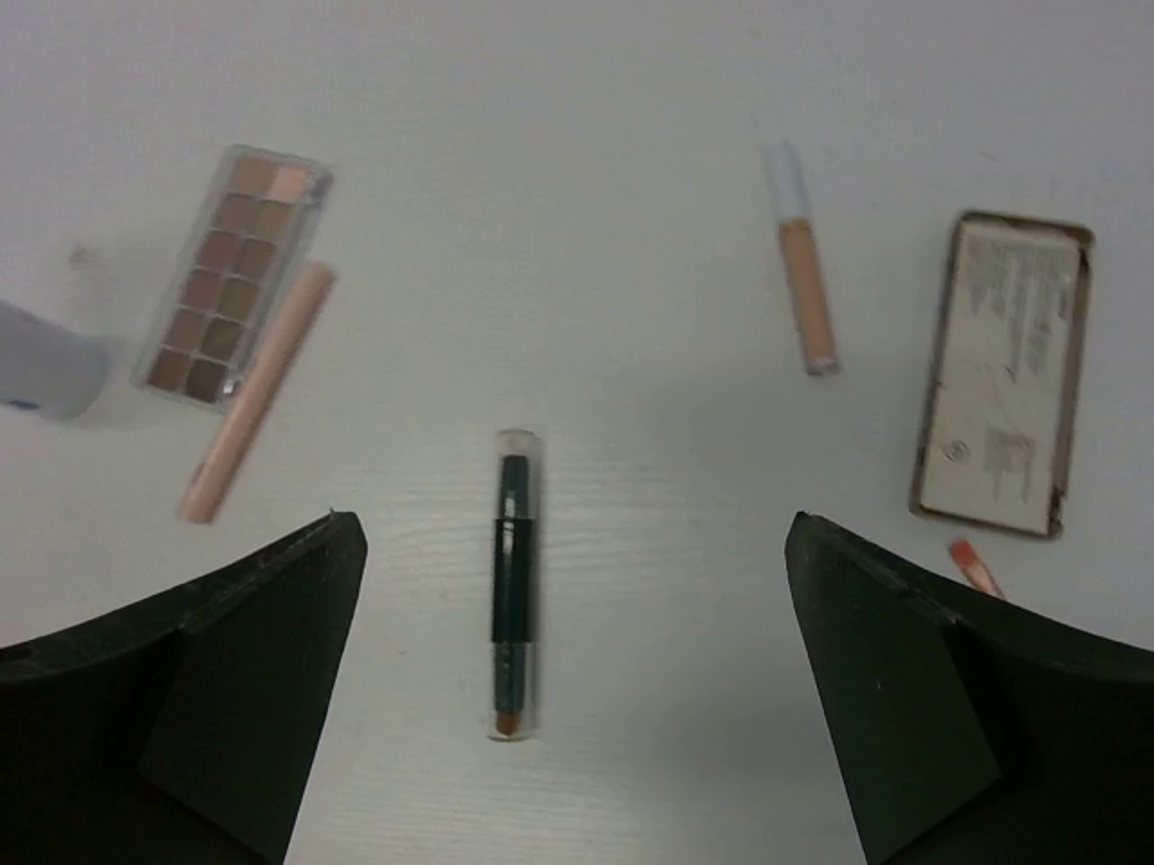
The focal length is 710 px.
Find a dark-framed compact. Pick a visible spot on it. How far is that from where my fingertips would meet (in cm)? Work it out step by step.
Where the fingertips would meet: pixel (570, 529), depth ≈ 14.9 cm
Dark-framed compact: pixel (1005, 375), depth ≈ 27.3 cm
Forward = object depth − fingertip depth = 27.3 − 14.9 = 12.4 cm
Right of the fingertips ≈ 16.9 cm
Down from the fingertips ≈ -4.2 cm
Total distance = √(forward² + right² + down²) = √(12.4² + 16.9² + (-4.2)²) = 21.4 cm
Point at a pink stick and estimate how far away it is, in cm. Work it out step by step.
Location: (258, 390)
Edges: (191, 522), (322, 263)
Size in the image = √((322 − 191)² + (522 − 263)²) = 290 px
Physical size ≈ 13.1 cm
Distance from the camera = focal length × physical size / size in the image = 710 × 13.1 / 290 = 32.1 cm
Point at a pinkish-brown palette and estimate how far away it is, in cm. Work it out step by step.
Location: (235, 274)
Edges: (185, 397), (284, 155)
Size in the image = √((284 − 185)² + (397 − 155)²) = 261 px
Physical size ≈ 12.8 cm
Distance from the camera = focal length × physical size / size in the image = 710 × 12.8 / 261 = 34.8 cm
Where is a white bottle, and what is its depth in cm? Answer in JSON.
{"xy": [36, 361], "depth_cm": 30.7}
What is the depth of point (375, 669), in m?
0.292
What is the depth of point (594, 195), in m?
0.325
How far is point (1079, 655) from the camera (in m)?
0.073
